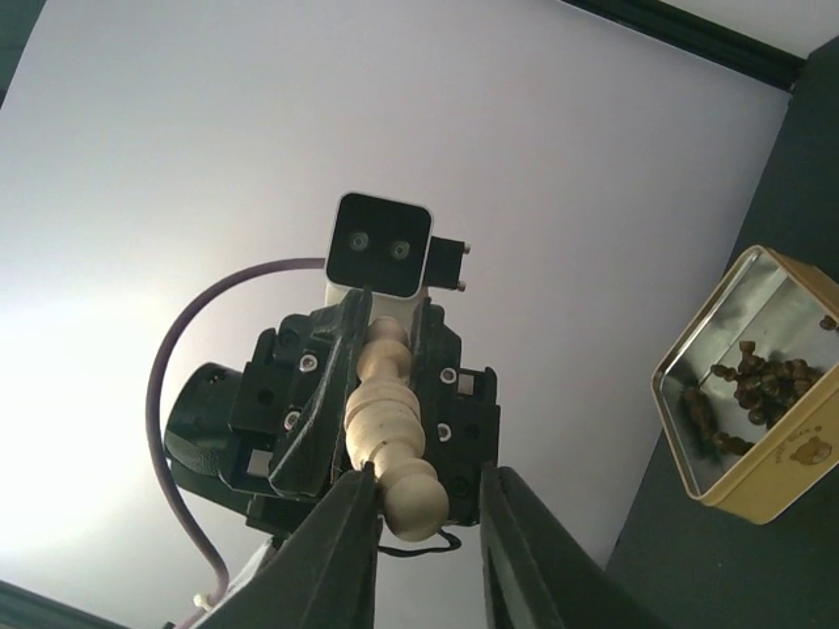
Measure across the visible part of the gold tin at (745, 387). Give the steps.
True span ≈ 24.2 cm
Edge pixels: (745, 252), (745, 518)
Span in the image = 518 - 252 = 266 px
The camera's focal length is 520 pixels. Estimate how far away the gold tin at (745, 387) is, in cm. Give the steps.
Distance = focal length × true span / span in the image = 520 × 24.2 / 266 = 47.3 cm
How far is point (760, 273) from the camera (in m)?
0.494
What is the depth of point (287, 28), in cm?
68.8
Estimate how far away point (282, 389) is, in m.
0.198
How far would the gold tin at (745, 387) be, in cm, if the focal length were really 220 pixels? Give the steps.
Distance = focal length × true span / span in the image = 220 × 24.2 / 266 = 20.0 cm
